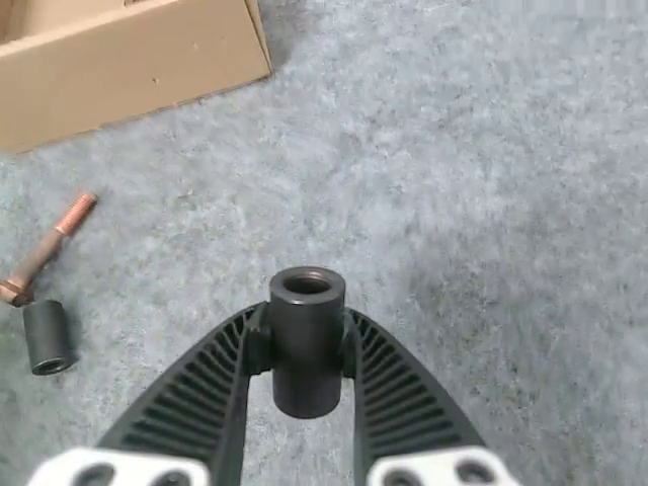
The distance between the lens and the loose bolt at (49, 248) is 25.4 centimetres.
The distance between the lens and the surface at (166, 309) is 23.8 centimetres.
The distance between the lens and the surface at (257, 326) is 12.0 centimetres.
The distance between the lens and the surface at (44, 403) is 22.8 centimetres.
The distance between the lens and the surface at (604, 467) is 18.2 centimetres.
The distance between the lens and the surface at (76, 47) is 24.0 centimetres.
